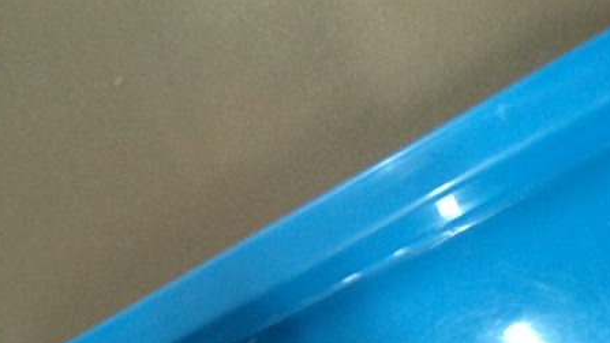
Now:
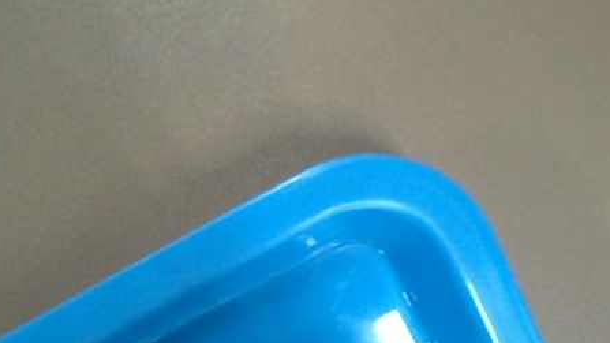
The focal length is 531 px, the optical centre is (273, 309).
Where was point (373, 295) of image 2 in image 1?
out of view
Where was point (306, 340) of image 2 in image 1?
[572, 265]
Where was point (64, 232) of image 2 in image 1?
[287, 145]
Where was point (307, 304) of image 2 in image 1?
[576, 219]
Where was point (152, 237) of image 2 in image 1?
[386, 146]
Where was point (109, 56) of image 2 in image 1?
out of view
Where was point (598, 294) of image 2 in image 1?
out of view
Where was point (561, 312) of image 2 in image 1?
out of view
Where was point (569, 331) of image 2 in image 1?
out of view
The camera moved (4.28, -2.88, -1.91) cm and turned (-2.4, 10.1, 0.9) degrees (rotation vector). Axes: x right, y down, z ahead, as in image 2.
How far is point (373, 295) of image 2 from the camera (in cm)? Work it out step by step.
Match in image 1: out of view, so can't triangulate
Depth ≈ 16.6 cm
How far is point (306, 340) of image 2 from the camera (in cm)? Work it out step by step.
Match in image 1: (572, 265)
Lens distortion: small
Without the rotation = (572, 265) rotated by (2.4, -10.1, -0.9) degrees = (459, 243)
Disparity in x = 459 - 306 = 153 px
Pixels from centre = 459 - 273 = 186 px
Depth = (focal length · move right - pixels from centre · move ahead) / disparity = (531 · 4.28 - 186 · (-1.91)) / 153 = (2272.68 - (-355.26)) / 153 = 2627.94 / 153 = 17.2 cm
